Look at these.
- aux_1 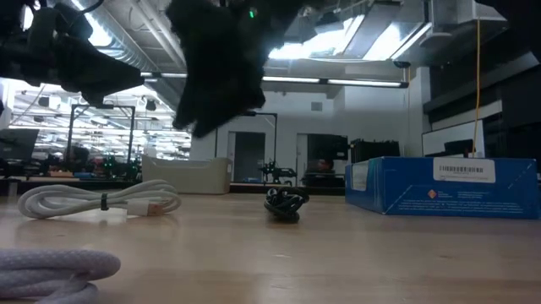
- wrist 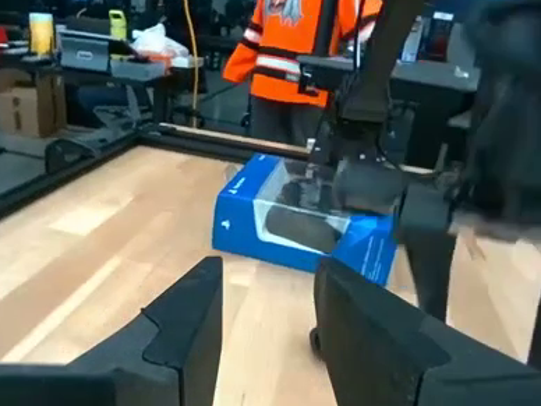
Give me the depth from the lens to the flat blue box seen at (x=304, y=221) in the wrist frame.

~46.2 centimeters.

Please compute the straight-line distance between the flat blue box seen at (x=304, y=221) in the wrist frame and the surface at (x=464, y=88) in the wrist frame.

~77.0 centimeters.

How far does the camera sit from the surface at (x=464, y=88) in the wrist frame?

~105.9 centimeters.

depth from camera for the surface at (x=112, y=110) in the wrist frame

~317.8 centimeters.

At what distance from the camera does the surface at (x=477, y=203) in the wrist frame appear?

~23.4 centimeters.

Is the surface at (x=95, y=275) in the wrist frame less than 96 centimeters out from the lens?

Yep.

